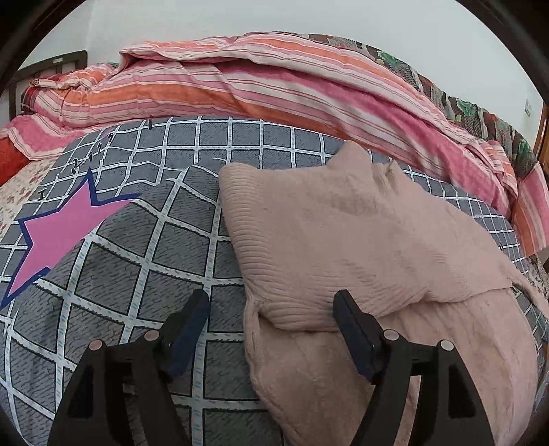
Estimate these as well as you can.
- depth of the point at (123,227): 11.4 centimetres
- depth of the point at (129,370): 5.7 centimetres
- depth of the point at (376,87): 25.0 centimetres
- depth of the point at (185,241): 14.1 centimetres
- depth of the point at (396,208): 21.3 centimetres
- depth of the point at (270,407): 7.1 centimetres
